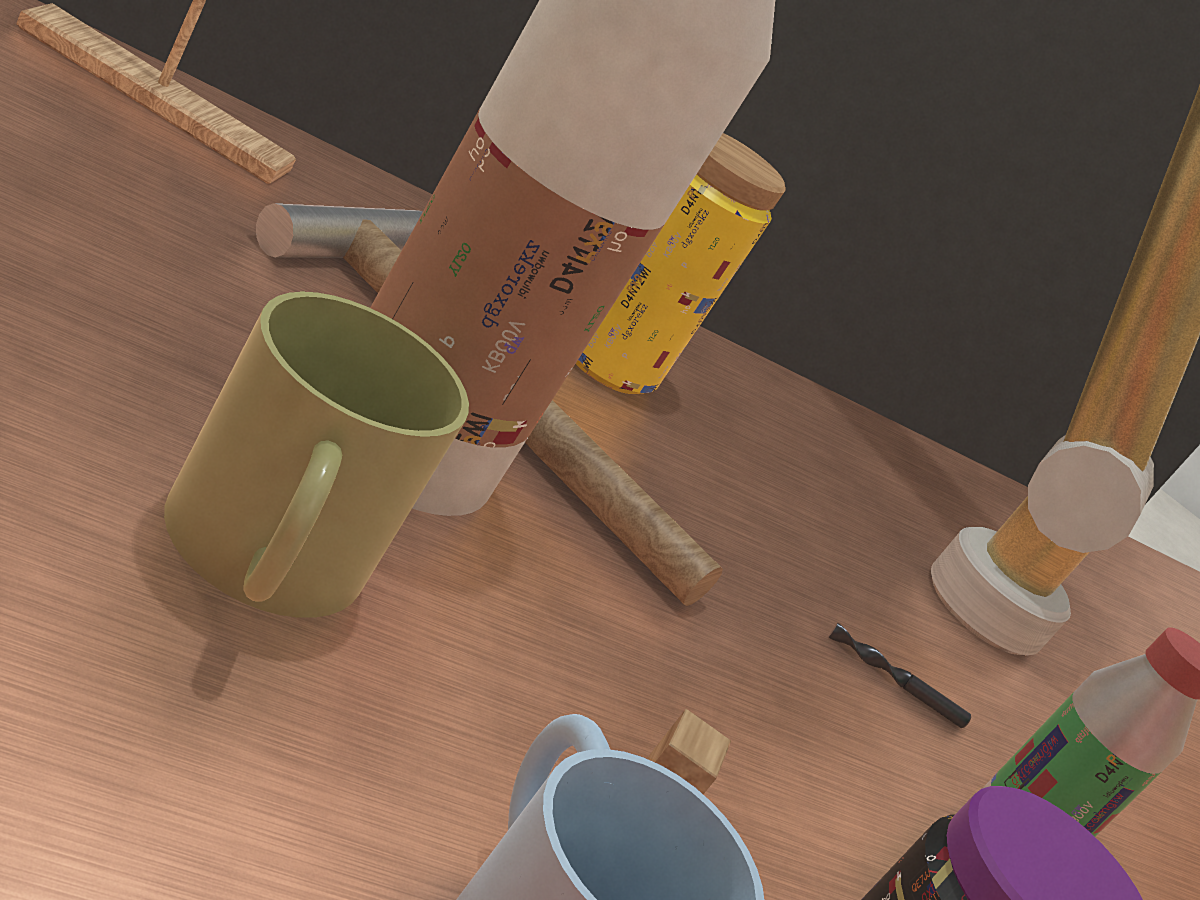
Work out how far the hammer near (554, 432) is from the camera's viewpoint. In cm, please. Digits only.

70.6

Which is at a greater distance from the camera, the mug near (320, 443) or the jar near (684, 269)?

jar

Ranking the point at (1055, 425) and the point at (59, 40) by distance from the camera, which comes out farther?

point at (1055, 425)

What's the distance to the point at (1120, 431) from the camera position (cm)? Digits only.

78.4

